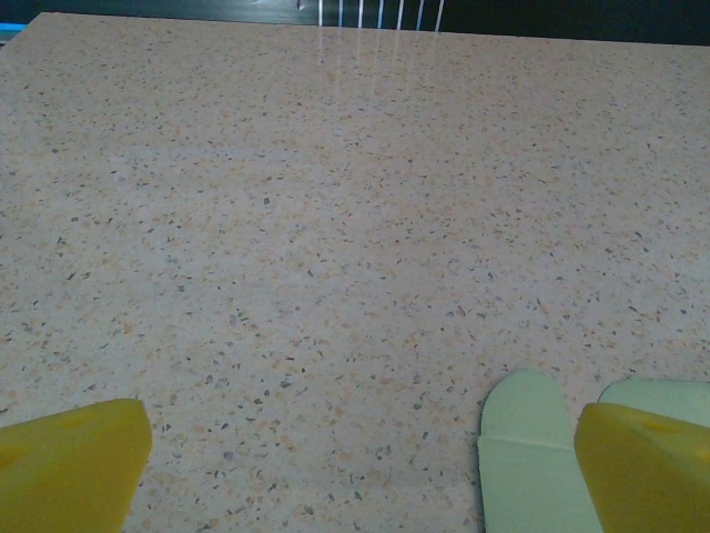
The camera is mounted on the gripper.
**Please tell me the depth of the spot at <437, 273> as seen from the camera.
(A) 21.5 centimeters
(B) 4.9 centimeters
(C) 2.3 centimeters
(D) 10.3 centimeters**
A

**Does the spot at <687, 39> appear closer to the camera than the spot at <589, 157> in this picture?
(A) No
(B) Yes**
A

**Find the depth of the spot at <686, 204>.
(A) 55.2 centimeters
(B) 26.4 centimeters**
B

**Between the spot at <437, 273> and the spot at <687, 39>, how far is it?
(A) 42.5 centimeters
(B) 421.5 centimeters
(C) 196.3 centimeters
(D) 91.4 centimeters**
A

